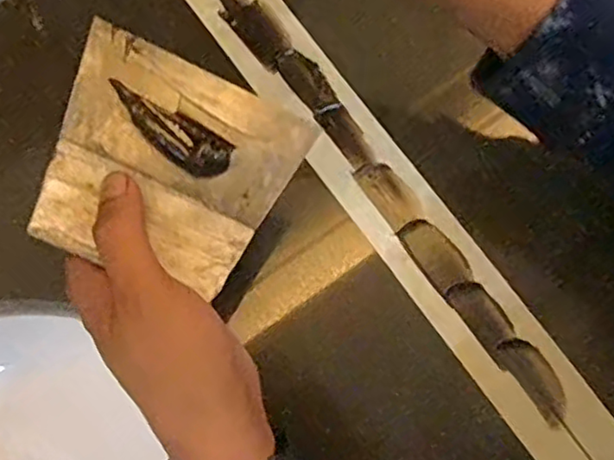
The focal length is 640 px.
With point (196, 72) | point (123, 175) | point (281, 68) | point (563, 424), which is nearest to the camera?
point (123, 175)

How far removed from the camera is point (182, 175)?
28.5 centimetres

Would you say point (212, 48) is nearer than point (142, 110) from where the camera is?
No

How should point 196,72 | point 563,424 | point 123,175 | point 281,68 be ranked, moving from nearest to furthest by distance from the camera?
point 123,175 → point 196,72 → point 563,424 → point 281,68

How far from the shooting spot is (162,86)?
28.7 centimetres

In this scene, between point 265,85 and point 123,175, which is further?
point 265,85

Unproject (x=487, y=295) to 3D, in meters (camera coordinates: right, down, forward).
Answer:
(0.103, 0.038, 0.383)

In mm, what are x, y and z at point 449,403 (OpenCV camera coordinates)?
(79, 97, 367)

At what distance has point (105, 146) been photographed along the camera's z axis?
27.6 centimetres

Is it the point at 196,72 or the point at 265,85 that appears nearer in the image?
the point at 196,72

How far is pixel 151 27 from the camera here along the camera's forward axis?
1.348 feet

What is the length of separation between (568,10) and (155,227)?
201mm

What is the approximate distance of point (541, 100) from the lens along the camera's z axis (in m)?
0.326

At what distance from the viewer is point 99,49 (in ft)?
0.923

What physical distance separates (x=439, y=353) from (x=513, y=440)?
0.060m

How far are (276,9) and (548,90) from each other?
7.07 inches

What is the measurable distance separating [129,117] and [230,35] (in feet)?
0.484

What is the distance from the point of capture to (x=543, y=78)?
31.6cm

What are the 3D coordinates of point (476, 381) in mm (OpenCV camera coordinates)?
(94, 85, 370)

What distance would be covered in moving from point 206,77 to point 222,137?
0.095 feet

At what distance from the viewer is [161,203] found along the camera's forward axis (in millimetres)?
281

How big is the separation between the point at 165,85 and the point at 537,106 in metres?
0.181

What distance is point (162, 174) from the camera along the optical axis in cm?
28.3
